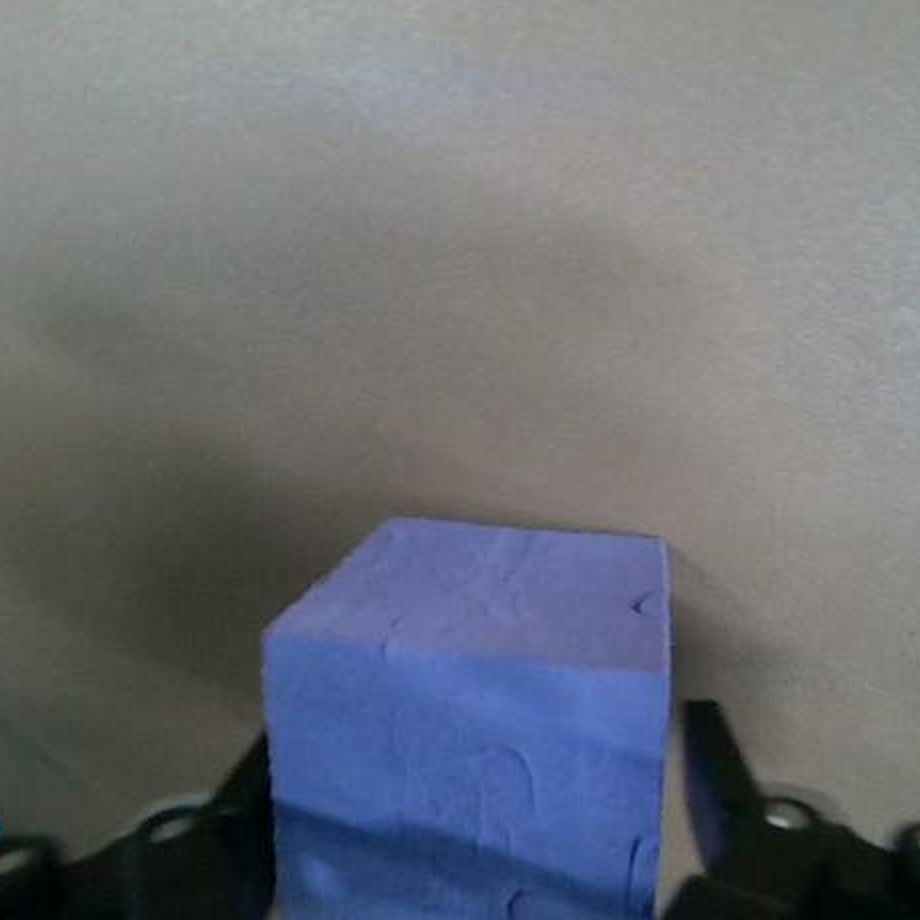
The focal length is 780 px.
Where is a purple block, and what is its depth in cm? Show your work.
Position in the image: (465, 689)
Edge pixels: (266, 719), (666, 719)
Size in the image = 666 - 266 = 400 px
Physical size ≈ 5.9 cm
Distance from the camera = focal length * physical size / size in the image = 780 * 5.9 / 400 = 11.5 cm
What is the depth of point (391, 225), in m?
0.16
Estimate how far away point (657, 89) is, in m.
0.15
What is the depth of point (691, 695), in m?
0.17
